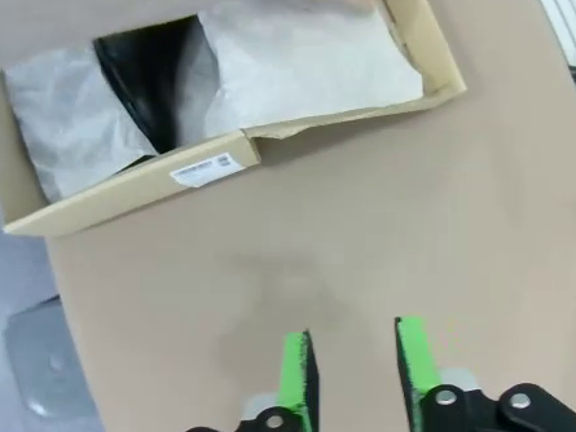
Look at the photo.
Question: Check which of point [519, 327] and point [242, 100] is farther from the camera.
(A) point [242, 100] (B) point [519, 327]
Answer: B

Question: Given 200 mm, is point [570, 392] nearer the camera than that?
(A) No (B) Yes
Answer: A

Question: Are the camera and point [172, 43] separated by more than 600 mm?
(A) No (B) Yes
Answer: A

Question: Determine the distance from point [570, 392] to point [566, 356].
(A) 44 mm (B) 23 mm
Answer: A

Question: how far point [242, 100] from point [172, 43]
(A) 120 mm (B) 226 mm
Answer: A

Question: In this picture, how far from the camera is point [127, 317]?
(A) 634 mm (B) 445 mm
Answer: B

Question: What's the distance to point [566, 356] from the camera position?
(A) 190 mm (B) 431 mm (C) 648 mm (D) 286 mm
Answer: B

